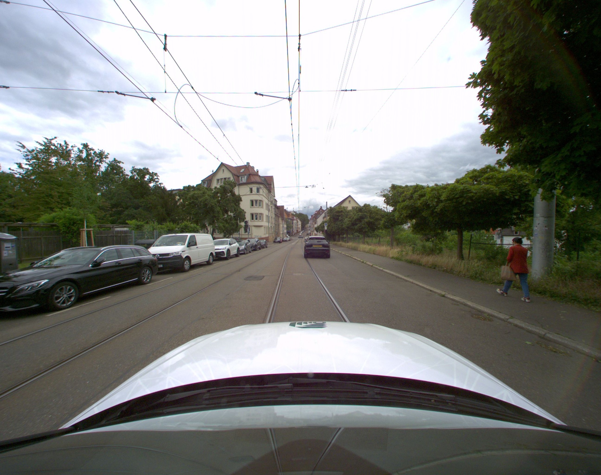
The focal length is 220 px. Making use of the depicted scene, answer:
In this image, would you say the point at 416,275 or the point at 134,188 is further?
the point at 134,188

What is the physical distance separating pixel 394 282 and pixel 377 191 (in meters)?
12.2

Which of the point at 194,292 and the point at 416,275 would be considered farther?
the point at 416,275

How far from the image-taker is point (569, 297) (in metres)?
5.29

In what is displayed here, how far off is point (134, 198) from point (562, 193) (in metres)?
54.6

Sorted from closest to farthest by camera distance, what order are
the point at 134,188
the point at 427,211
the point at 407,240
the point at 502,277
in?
the point at 502,277 → the point at 427,211 → the point at 407,240 → the point at 134,188

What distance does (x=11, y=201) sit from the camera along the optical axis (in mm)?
8814

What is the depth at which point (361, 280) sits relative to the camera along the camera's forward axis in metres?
8.18

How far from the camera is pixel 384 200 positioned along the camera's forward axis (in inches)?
750

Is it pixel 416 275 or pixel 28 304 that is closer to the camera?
pixel 28 304

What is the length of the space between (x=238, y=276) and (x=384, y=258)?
10.9m

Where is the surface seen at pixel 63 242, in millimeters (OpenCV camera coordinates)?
(-15944, 412, 14853)

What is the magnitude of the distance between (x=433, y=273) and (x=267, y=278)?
22.8 ft

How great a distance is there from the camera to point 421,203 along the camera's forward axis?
903 centimetres

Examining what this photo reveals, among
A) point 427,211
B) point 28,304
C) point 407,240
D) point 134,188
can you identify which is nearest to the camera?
point 28,304

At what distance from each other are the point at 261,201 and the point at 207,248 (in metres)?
43.8

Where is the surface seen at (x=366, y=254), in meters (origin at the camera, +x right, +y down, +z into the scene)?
(5.38, 1.53, 19.50)

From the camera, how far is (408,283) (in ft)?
26.4

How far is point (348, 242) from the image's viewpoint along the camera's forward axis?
115ft

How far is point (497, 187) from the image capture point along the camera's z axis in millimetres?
7537

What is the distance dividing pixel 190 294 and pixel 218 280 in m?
1.94

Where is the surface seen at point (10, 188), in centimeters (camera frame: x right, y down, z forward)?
(-1106, -175, 844)

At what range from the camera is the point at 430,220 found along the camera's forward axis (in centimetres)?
1046
